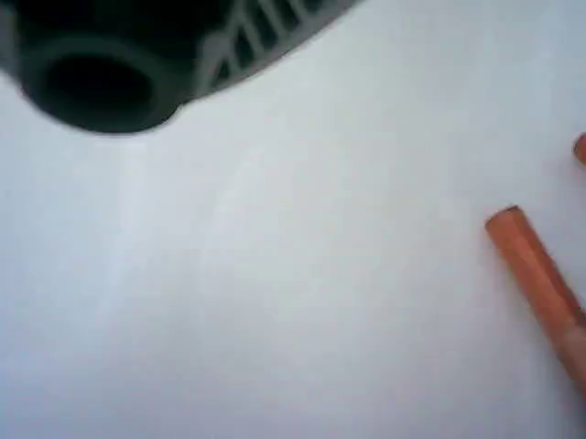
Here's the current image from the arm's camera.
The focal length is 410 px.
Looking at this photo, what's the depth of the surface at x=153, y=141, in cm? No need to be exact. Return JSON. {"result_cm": 20}
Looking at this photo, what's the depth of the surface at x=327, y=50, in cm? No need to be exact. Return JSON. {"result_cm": 18}
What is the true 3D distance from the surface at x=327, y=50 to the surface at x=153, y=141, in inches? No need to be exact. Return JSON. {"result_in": 4}
